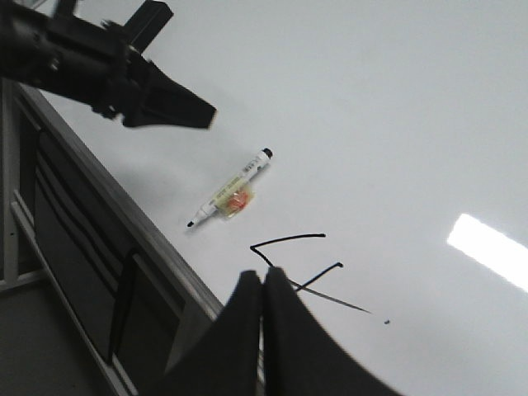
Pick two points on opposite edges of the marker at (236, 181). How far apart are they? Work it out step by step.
Actual span ≈ 13.0 cm
Opposite edges: (188, 227), (270, 151)
Span in the image = √((270 − 188)² + (227 − 151)²) = 112 px
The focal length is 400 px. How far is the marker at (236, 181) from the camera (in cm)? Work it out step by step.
Distance from the camera = focal length × actual span / span in the image = 400 × 13.0 / 112 = 46.4 cm
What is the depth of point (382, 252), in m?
0.40
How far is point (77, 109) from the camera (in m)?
0.65
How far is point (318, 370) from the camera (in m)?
0.07
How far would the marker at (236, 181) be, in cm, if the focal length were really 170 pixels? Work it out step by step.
Distance from the camera = focal length × actual span / span in the image = 170 × 13.0 / 112 = 19.7 cm
